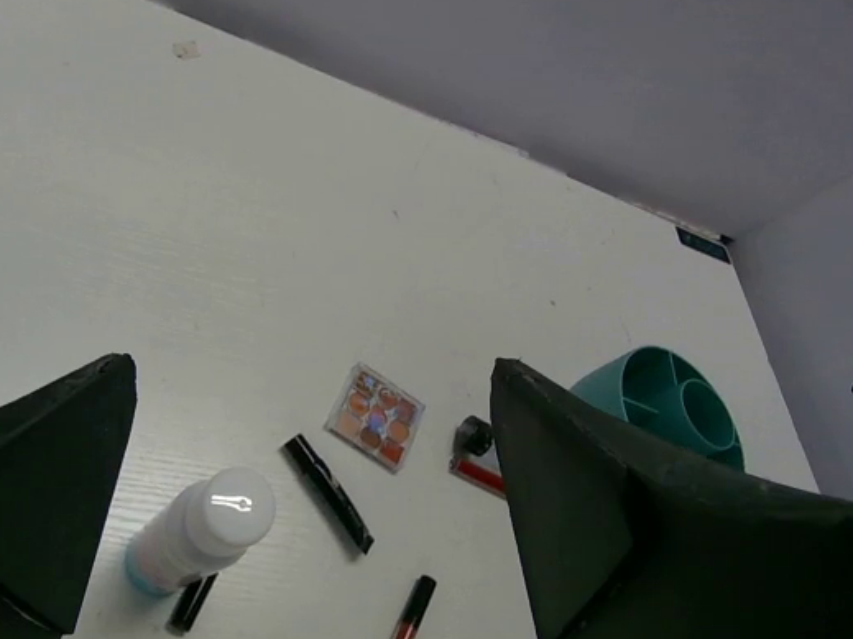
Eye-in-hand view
At a 3.5 cm opening, is the palette at (375, 414) narrow enough for the gripper fingers?
no

What displacement of the black squeeze tube at (299, 450), in camera-frame left/right, up/down and forward/back, would make it coincide with the palette at (375, 414)? In cm, please. Positive means right and up and forward.
+5.9, +1.7, +5.6

